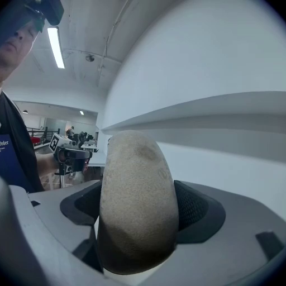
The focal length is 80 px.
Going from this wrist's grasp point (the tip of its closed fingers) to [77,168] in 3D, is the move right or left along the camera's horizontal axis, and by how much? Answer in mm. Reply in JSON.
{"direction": "left", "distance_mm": 238}

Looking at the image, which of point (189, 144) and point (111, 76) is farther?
point (111, 76)

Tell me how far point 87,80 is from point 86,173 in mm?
3630

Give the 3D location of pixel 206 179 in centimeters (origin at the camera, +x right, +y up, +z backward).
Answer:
(30.8, -17.5, -33.4)

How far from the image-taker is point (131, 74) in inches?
33.15

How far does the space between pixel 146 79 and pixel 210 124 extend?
547mm

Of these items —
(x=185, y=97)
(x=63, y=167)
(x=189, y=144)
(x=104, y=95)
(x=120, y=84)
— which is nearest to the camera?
(x=63, y=167)

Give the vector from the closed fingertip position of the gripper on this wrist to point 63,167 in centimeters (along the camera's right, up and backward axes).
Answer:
(-27.7, -4.0, -11.9)

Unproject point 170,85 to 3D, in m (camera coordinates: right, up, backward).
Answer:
(0.137, 0.284, -0.361)

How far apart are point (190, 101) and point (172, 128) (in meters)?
0.274

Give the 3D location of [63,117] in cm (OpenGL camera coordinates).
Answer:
(-738.1, 236.1, -579.3)

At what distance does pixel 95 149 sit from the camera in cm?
320.4

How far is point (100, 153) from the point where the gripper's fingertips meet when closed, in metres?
2.727

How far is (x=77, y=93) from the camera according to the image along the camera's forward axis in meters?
2.470

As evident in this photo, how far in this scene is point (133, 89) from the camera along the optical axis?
724mm

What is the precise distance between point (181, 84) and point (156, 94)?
0.169m

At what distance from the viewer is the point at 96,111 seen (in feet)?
9.652

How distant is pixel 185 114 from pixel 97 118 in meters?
3.375

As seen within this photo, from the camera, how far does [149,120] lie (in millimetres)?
673

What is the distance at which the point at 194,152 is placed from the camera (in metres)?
0.411

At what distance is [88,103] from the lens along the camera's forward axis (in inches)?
108.41

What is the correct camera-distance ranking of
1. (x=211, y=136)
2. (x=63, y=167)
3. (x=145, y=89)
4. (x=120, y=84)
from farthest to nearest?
1. (x=120, y=84)
2. (x=145, y=89)
3. (x=211, y=136)
4. (x=63, y=167)

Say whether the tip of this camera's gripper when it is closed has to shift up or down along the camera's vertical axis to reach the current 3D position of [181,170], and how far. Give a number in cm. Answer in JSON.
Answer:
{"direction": "down", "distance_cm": 10.6}

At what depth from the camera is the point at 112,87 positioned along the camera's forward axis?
6.523 ft

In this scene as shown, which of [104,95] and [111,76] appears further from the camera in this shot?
[104,95]

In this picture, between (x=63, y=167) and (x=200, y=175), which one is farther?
(x=200, y=175)

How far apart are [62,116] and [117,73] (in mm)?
7768
